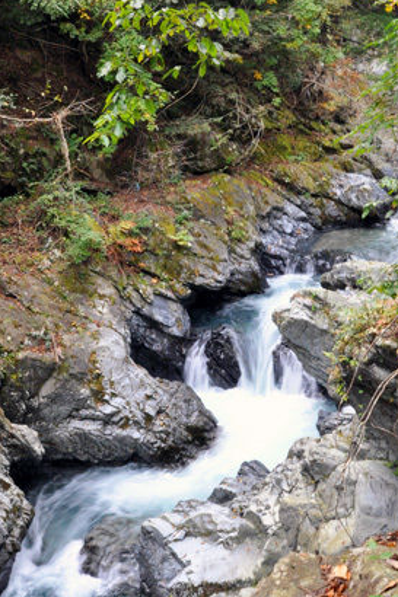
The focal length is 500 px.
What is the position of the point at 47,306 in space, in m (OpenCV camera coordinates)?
(-2.45, 0.13, 8.37)

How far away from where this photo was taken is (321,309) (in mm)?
6963

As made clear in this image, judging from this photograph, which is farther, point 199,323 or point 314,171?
point 314,171

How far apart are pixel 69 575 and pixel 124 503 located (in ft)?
3.97

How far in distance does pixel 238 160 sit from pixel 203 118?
1.45 meters

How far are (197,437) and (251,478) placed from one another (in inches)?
51.4

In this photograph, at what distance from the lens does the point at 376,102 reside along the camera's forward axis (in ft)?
11.5

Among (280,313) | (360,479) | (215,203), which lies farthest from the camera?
(215,203)

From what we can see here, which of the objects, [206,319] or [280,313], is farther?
[206,319]

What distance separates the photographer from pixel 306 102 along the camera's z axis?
15.5 metres

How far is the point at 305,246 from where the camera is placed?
41.8 feet

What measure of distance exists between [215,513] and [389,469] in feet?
7.43

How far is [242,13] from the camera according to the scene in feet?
7.58

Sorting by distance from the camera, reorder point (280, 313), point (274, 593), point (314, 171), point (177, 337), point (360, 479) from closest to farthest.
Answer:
point (274, 593)
point (360, 479)
point (280, 313)
point (177, 337)
point (314, 171)

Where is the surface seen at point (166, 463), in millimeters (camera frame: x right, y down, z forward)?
(-485, 2553, 7881)

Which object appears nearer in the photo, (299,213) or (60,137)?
(60,137)

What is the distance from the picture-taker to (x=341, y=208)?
45.6ft

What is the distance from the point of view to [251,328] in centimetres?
1016

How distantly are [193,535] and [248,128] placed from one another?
405 inches

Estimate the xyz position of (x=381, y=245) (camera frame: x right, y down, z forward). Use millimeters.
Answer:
(4584, -1338, 12405)

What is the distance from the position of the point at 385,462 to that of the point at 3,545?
4.40m

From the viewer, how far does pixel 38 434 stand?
24.6 feet

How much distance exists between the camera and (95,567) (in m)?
6.28
